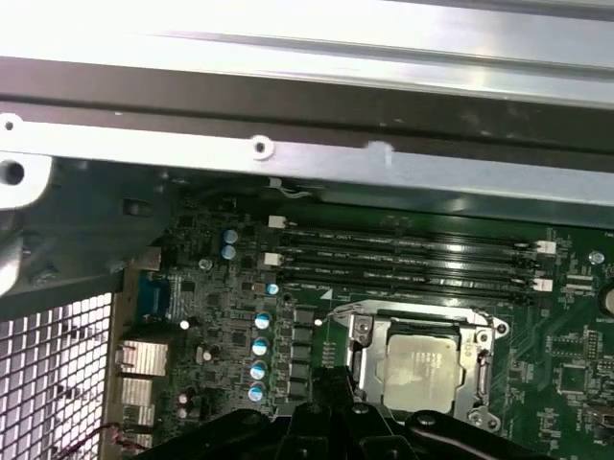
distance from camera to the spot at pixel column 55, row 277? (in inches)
4.6

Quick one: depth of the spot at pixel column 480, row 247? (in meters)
0.219

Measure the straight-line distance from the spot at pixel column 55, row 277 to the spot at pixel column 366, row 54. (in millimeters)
216

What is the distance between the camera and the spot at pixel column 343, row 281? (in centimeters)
22.1

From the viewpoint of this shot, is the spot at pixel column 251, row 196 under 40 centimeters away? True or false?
true

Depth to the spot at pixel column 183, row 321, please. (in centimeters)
21.0

